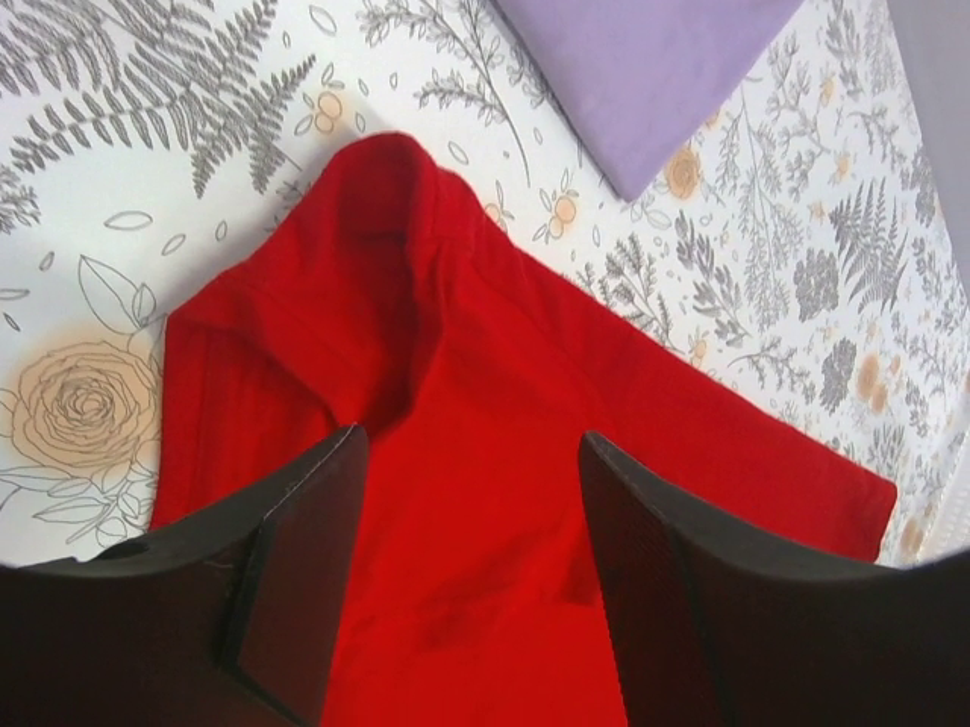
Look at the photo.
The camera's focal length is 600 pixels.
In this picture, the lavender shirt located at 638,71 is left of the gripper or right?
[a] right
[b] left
a
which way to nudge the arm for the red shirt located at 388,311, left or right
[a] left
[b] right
a
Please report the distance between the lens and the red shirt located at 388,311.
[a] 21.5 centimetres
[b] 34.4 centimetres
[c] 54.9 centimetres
a
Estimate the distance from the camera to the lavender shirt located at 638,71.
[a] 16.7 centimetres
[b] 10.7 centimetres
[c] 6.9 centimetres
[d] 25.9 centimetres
d
